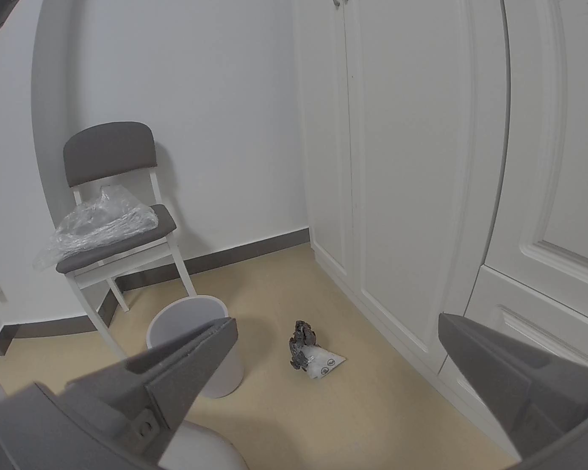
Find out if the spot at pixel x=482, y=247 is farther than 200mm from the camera Yes
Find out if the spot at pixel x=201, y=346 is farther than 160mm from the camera No
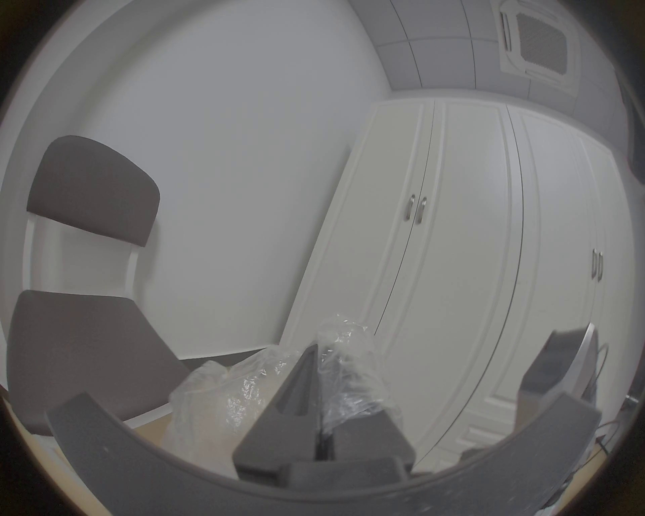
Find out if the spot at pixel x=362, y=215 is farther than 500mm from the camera Yes
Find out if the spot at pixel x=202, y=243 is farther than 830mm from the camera No
